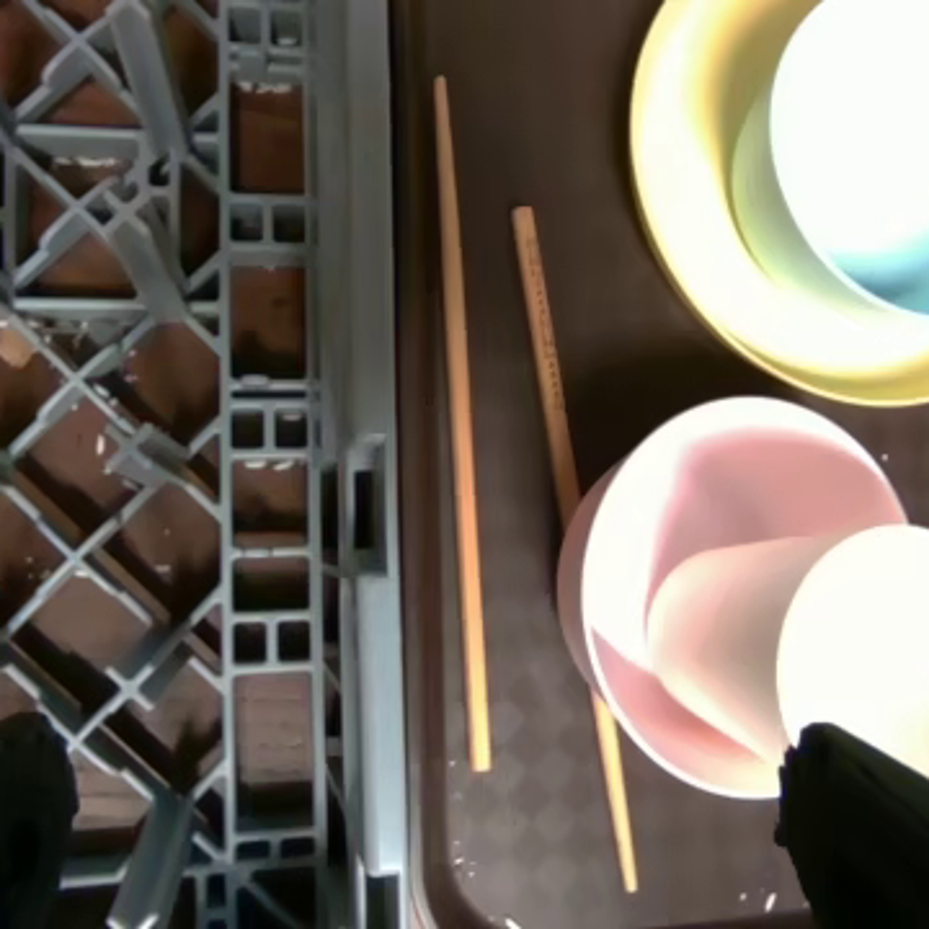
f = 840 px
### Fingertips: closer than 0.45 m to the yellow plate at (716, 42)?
yes

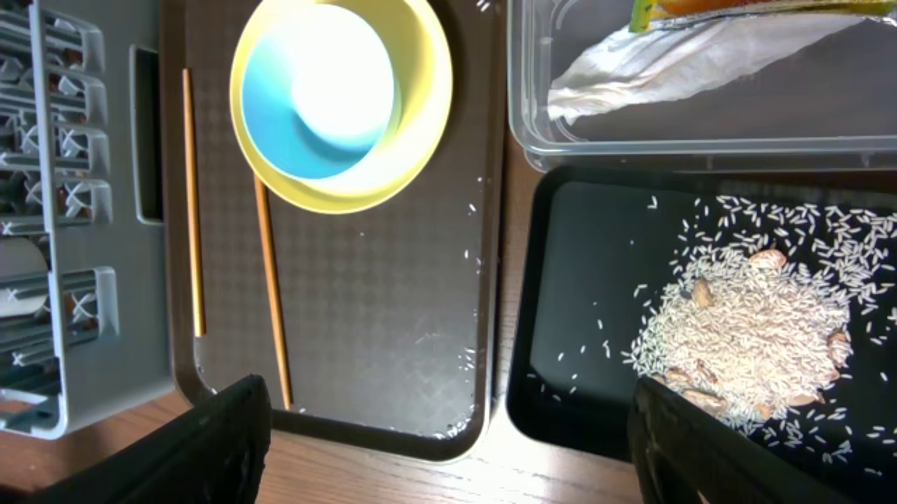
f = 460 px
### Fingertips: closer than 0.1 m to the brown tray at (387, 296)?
no

